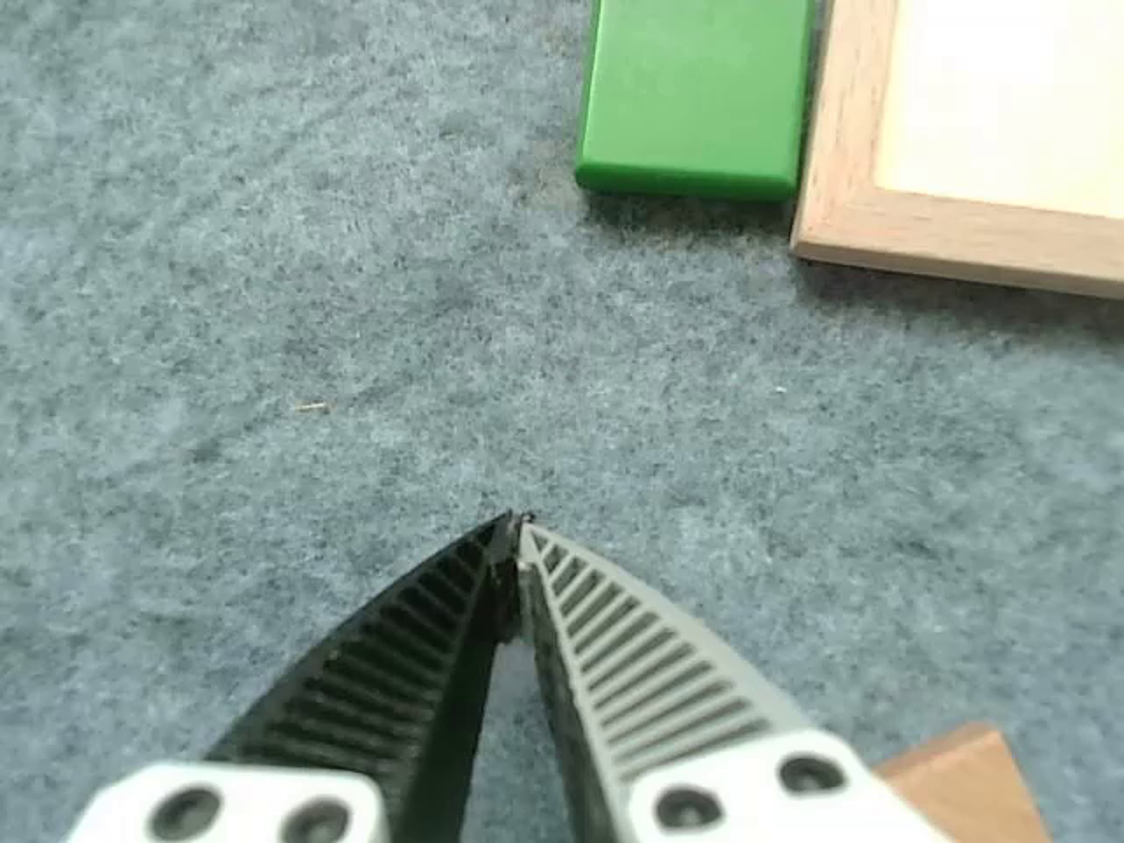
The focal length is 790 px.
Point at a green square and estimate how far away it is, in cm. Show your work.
Location: (698, 92)
Endpoints: (584, 89), (806, 102)
Size in the image = sqrt((806 - 584)**2 + (102 - 89)**2) = 222 px
Physical size ~ 3.5 cm
Depth = focal length * physical size / size in the image = 790 * 3.5 / 222 = 12.5 cm
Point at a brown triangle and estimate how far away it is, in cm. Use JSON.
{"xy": [958, 780], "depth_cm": 11.3}
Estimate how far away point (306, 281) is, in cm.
13.9
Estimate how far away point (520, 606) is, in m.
0.12
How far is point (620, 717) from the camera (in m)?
0.09
